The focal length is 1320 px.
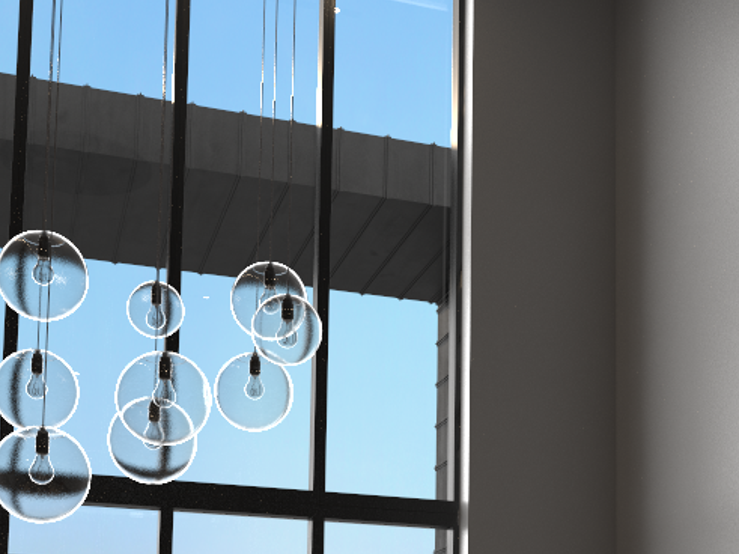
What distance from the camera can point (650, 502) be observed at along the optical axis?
7.44m

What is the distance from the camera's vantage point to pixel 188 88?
8307 mm

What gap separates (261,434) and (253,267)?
396 cm

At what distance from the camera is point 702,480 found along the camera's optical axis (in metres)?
6.90

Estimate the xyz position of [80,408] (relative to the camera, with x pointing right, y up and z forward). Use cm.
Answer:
(-160, -73, 751)

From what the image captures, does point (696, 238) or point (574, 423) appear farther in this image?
point (574, 423)

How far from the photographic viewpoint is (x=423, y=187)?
852 cm

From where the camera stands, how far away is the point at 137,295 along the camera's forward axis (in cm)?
407

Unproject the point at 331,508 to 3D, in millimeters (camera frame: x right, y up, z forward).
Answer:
(-229, -1305, 7584)

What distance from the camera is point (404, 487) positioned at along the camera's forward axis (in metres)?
7.85

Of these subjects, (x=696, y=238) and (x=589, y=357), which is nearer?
(x=696, y=238)

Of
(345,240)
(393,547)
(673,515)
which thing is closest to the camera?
(673,515)

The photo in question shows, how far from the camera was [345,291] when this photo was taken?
321 inches

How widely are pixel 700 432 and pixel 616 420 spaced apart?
1091 mm

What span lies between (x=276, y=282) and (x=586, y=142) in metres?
5.11

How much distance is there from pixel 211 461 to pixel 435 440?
4.47 feet

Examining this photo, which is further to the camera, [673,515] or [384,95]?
[384,95]

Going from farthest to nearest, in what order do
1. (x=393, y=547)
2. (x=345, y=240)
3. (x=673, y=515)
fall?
(x=345, y=240) > (x=393, y=547) > (x=673, y=515)

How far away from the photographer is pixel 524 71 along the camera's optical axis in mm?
8648

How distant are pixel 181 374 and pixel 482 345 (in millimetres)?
4735

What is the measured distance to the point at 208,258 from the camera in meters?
8.00

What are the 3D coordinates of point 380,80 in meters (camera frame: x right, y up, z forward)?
(0.08, 1.17, 8.66)

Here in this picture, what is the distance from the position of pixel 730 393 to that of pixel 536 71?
2762mm
